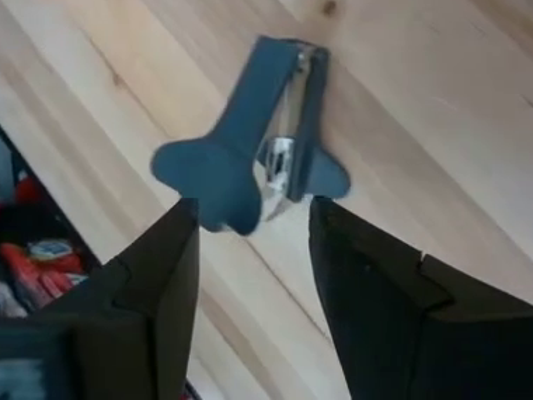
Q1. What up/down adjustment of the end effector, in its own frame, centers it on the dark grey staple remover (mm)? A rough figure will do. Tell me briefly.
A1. Roughly 11 mm up.

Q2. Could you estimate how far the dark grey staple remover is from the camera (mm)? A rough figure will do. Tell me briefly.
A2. The dark grey staple remover sits about 114 mm away.

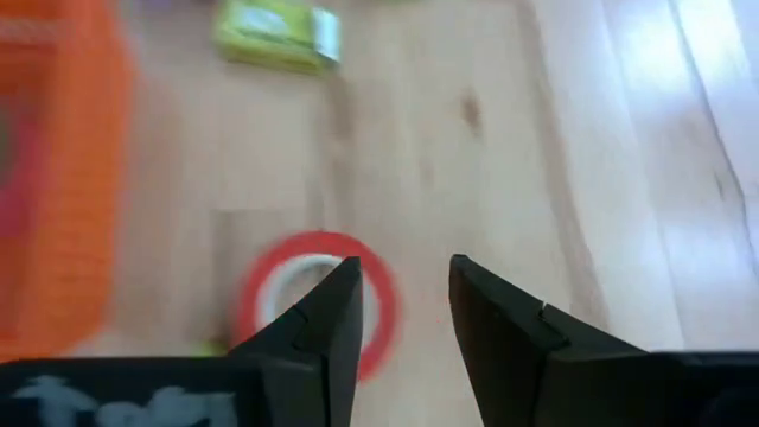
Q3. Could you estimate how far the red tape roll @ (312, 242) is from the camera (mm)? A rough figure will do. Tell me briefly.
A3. The red tape roll @ (312, 242) sits about 174 mm away.

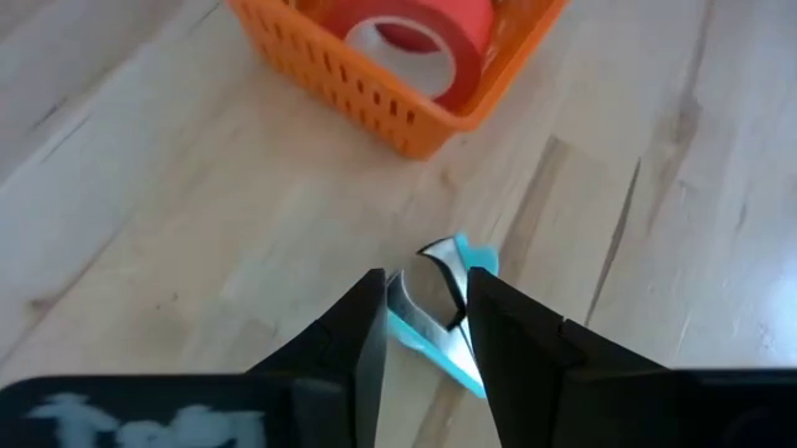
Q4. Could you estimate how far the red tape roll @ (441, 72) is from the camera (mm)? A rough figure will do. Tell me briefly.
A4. The red tape roll @ (441, 72) sits about 143 mm away.

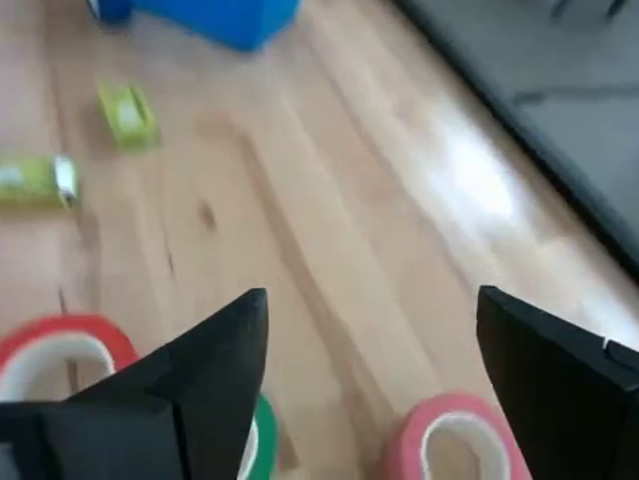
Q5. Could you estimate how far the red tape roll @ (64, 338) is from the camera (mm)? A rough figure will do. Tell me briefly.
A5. The red tape roll @ (64, 338) sits about 190 mm away.

